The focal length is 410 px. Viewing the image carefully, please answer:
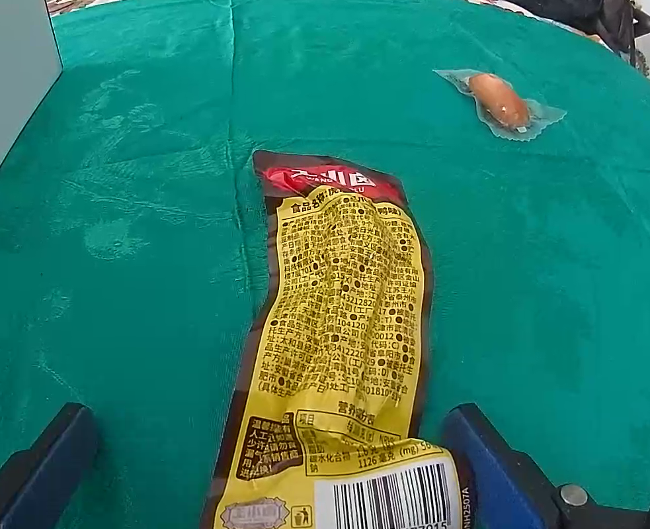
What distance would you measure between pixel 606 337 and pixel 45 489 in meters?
0.196

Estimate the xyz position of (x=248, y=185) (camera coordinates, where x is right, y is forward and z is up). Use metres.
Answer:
(-0.032, 0.167, 0.033)

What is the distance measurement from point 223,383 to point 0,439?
7.7 centimetres

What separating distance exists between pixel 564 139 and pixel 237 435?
26.9 cm

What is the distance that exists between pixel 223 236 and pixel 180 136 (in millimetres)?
74

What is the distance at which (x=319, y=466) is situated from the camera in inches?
3.50

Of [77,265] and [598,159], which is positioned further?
[598,159]

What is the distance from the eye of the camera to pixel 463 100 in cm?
24.3

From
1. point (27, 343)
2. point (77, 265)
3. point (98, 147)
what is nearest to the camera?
point (27, 343)

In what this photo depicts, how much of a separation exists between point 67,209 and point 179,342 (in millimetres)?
88

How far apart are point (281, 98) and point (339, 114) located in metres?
0.035

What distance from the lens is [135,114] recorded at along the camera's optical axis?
200mm

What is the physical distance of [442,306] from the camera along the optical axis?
0.139 m

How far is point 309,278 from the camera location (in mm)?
127

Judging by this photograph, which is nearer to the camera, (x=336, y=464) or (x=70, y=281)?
(x=336, y=464)

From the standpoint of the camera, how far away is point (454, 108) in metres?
0.234

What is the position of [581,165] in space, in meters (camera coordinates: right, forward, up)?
(0.167, 0.219, 0.065)

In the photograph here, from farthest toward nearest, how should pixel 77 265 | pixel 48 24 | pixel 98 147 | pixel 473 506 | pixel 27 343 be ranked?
1. pixel 48 24
2. pixel 98 147
3. pixel 77 265
4. pixel 27 343
5. pixel 473 506

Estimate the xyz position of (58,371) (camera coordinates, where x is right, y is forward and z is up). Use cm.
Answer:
(-8.4, 10.6, -3.4)

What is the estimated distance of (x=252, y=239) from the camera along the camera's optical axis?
5.84 inches

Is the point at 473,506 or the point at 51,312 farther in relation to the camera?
the point at 51,312

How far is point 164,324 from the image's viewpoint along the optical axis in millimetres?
122

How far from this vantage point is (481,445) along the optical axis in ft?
0.287
